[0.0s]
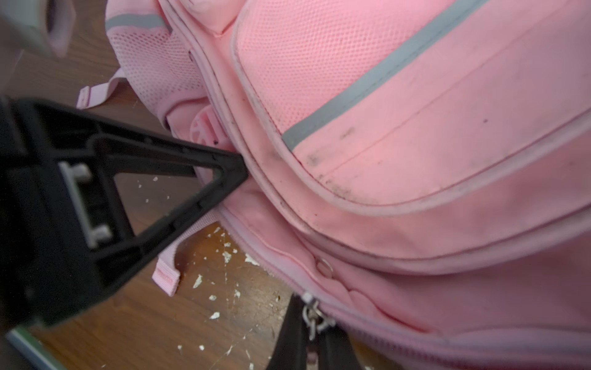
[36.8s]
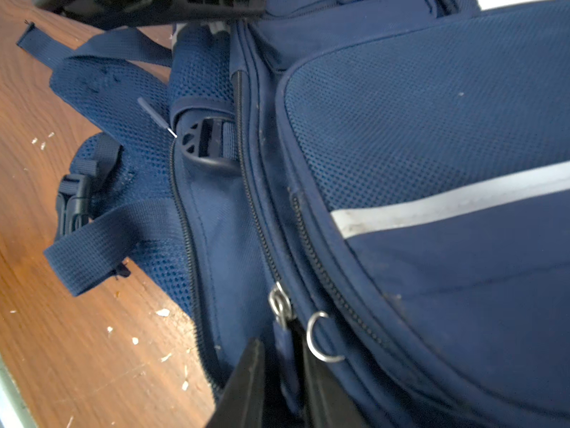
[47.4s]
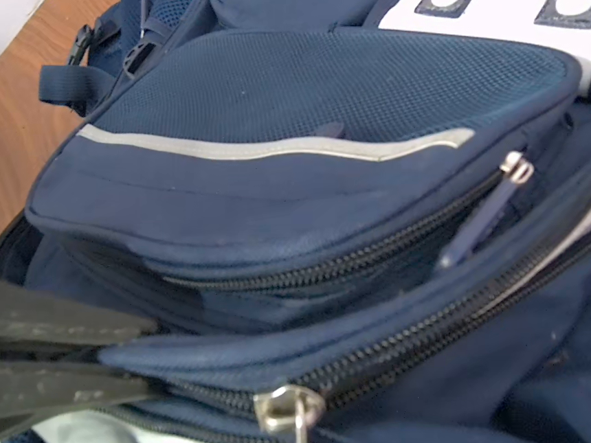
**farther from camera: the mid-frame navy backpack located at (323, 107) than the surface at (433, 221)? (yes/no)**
yes

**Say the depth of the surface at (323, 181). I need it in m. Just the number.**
0.131

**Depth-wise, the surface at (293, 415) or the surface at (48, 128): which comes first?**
surface at (293, 415)

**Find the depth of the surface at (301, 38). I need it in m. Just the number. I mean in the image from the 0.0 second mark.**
0.107

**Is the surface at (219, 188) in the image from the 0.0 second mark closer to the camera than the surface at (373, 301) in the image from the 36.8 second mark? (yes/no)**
no

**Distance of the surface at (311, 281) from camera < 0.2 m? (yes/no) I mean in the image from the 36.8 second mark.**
yes

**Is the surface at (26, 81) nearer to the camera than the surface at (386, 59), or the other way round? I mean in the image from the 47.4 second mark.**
surface at (386, 59)

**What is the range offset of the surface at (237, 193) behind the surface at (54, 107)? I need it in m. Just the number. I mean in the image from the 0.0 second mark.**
0.050

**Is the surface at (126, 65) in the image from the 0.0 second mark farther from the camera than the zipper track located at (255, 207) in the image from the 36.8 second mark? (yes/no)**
yes

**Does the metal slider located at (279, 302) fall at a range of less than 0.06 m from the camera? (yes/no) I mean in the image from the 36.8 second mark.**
no

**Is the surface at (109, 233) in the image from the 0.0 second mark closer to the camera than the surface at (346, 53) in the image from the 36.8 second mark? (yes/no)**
yes

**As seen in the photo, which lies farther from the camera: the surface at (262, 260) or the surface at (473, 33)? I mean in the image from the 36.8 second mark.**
surface at (473, 33)

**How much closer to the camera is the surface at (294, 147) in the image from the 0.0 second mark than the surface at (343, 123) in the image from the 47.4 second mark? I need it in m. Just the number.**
0.049

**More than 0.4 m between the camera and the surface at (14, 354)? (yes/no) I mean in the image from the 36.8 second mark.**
no

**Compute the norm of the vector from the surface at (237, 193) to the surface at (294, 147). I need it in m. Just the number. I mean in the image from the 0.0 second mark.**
0.047

